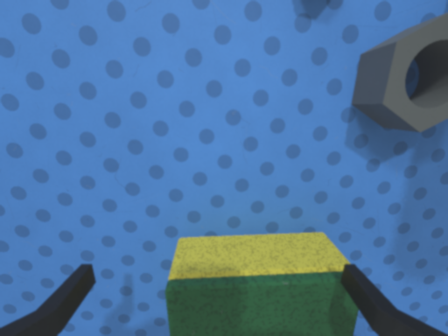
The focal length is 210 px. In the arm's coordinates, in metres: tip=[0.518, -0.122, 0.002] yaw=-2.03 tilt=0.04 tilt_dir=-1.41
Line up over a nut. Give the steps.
Nut: at (389, 76)
Going straight down, the gripper lands at: (217, 223)
Error right in the image ≈ 0.066 m
Error up in the image ≈ 0.075 m
Image right, in the arm's axes = (cos(yaw), sin(yaw)) = (cos(-2.03), sin(-2.03)) = (-0.443, -0.896)
Image up, in the arm's axes = (-sin(yaw), cos(yaw)) = (0.896, -0.443)
Move = error right * image right + error up * image up = 0.066 * (-0.443, -0.896) + 0.075 * (0.896, -0.443) = (0.038, -0.092) m
New position = tip + move = (0.518, -0.122) + (0.038, -0.092) = (0.556, -0.214) m
Distance to move = sqrt(0.038^2 + (-0.092)^2) = 0.100 m
Lined up already (within 0.02 m)? 0.100 >= 0.02, so no
